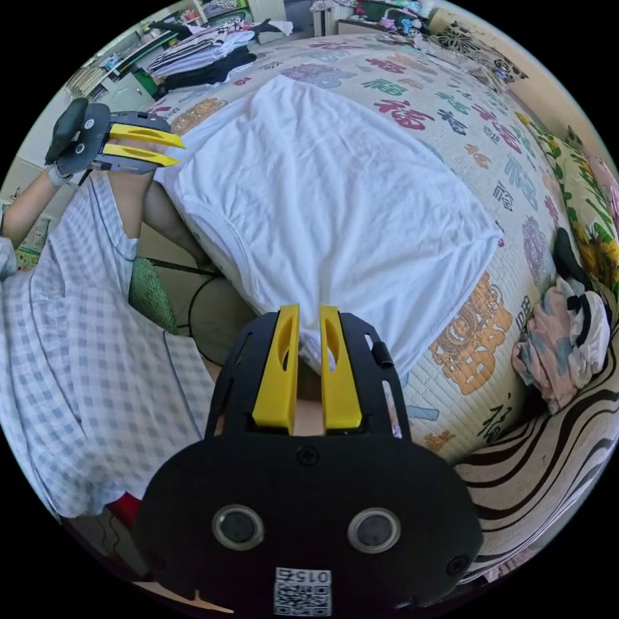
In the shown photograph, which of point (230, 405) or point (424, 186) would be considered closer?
point (230, 405)

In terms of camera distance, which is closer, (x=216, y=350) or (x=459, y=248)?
(x=459, y=248)

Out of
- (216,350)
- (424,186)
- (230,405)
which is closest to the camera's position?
(230,405)

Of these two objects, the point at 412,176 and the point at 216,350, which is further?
the point at 216,350

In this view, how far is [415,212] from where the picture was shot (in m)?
0.215

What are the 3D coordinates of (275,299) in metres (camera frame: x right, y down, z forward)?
(-0.044, -0.013, 0.236)

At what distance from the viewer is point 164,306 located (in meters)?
0.260

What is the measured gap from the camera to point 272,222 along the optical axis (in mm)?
234

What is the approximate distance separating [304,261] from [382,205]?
132 mm

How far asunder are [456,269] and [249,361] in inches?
11.51

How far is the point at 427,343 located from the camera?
8.58 inches

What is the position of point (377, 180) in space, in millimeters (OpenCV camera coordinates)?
(96, -183, 221)

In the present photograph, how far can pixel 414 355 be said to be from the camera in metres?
0.217

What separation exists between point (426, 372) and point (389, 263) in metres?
0.158

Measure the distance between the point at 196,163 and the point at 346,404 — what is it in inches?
16.80

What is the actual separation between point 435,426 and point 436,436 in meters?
0.026

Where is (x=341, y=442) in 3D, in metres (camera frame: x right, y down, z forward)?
(0.010, 0.039, 0.047)

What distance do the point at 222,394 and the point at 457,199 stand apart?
1.213 ft

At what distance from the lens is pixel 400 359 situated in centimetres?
21.9

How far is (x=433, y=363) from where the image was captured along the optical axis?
0.730ft

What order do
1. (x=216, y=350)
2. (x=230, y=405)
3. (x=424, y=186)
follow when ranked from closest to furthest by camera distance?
1. (x=230, y=405)
2. (x=424, y=186)
3. (x=216, y=350)

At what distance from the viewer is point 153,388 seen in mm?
143

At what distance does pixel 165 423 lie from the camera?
0.414 feet
